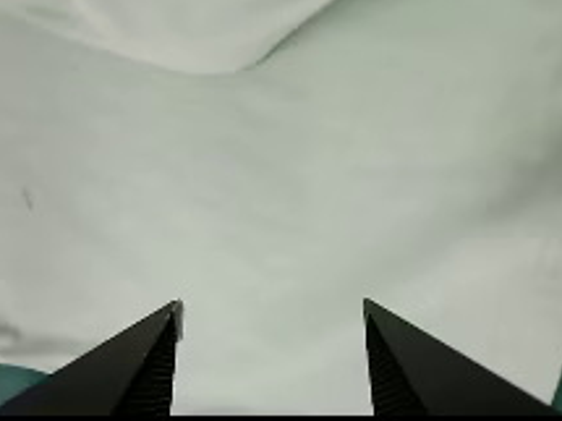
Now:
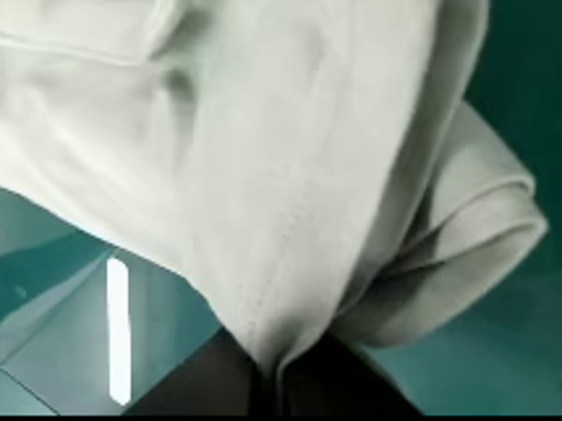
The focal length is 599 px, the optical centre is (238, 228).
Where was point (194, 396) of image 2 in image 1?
on the gripper
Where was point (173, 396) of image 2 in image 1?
on the gripper
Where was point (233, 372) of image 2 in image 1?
on the gripper
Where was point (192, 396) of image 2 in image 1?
on the gripper
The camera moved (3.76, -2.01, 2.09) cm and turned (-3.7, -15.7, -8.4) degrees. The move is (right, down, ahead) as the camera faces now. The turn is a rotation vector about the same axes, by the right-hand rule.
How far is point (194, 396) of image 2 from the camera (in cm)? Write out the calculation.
Same point in image 1: it moves with the camera, so can't triangulate
Estimated depth ~ 11.0 cm
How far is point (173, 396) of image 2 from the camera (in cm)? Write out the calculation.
Same point in image 1: it moves with the camera, so can't triangulate
Estimated depth ~ 11.1 cm
